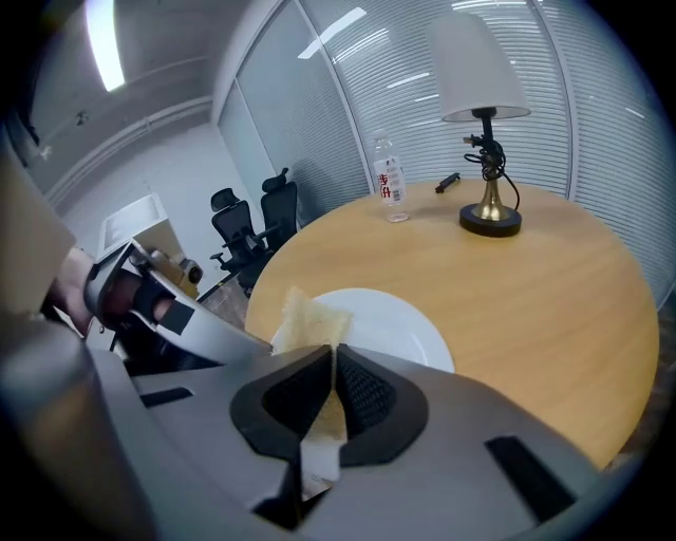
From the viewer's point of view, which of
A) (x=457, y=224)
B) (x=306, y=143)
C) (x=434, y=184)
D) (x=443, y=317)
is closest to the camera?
(x=443, y=317)

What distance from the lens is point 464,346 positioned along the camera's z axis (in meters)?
0.123

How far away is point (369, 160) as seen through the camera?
882 mm

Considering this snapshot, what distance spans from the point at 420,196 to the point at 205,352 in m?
0.681

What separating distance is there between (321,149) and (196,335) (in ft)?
4.451

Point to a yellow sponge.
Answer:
(307, 316)

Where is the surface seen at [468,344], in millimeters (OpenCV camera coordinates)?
(129, 74, 122)

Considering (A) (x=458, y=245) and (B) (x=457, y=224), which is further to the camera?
(B) (x=457, y=224)

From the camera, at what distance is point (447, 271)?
208mm

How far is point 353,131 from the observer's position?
803 mm

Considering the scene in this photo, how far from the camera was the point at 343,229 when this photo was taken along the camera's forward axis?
18.84 inches

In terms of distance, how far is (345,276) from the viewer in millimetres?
286

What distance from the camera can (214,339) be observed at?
0.257 feet

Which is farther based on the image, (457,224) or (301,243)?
(301,243)

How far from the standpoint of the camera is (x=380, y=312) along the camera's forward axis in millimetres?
194

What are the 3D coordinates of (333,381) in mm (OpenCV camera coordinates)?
(-3, 80, 100)

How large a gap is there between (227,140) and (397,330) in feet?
9.810

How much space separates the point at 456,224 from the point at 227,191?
6.170 feet
